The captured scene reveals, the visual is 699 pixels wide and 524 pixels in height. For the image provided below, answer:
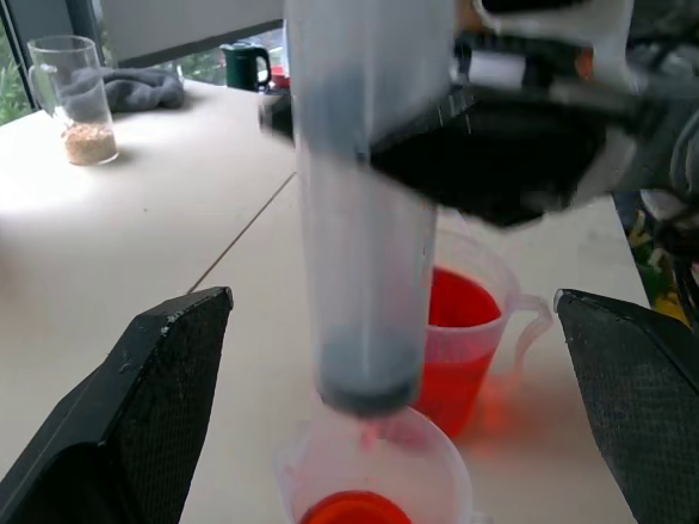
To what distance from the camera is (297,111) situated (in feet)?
0.41

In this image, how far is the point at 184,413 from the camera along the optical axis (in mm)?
76

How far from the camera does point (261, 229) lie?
45.3 cm

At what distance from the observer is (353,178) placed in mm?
124

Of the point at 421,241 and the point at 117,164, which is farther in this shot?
the point at 117,164

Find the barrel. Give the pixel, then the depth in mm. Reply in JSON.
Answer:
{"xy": [367, 221], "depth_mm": 130}

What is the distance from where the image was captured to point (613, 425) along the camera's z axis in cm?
7.8

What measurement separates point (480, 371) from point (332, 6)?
20.9 cm

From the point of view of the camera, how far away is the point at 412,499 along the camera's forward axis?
232mm

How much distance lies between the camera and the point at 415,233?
137 millimetres

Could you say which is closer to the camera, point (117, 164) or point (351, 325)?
point (351, 325)

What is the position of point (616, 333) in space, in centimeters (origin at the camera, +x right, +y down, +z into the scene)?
(4.4, 1.2, 7.8)

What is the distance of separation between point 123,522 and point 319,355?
10.4cm

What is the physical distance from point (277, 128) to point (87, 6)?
1.01m

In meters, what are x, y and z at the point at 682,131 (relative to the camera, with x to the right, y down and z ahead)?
(0.149, -0.058, 0.209)

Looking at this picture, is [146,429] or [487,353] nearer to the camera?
[146,429]

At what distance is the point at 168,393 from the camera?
0.07 m
